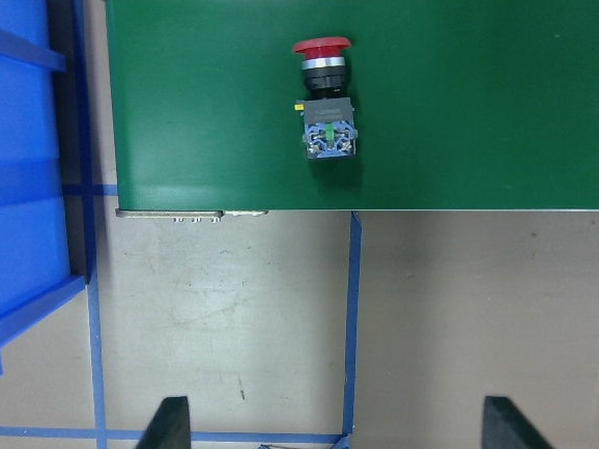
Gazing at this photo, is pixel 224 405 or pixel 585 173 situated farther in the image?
pixel 224 405

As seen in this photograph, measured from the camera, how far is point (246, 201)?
1.179 ft

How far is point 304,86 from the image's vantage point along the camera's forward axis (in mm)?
347

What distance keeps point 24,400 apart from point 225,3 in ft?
1.337

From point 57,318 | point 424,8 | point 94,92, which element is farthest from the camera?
point 57,318

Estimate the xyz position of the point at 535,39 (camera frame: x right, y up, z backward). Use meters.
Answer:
(0.168, 0.131, -0.342)

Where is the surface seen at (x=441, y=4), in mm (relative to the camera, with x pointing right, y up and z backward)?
(100, 154, -338)

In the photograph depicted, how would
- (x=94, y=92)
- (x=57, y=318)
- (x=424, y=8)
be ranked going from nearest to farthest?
1. (x=424, y=8)
2. (x=94, y=92)
3. (x=57, y=318)

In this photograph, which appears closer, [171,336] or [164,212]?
[164,212]

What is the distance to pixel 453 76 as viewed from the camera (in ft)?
1.135

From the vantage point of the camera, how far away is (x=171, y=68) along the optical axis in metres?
0.345

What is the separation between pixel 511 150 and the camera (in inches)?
13.92

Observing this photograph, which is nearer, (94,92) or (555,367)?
(94,92)

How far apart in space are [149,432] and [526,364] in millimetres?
424

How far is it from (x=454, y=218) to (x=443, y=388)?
0.539 ft

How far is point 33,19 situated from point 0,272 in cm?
19.8

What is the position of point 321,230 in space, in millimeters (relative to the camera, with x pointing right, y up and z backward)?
(20, -6, -433)

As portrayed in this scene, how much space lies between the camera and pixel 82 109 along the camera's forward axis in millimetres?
418

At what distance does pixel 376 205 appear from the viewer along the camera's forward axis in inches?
14.17

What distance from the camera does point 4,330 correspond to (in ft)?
1.054

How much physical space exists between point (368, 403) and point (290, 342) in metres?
0.097

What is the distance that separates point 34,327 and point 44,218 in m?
0.123

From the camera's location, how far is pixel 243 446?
18.41 inches
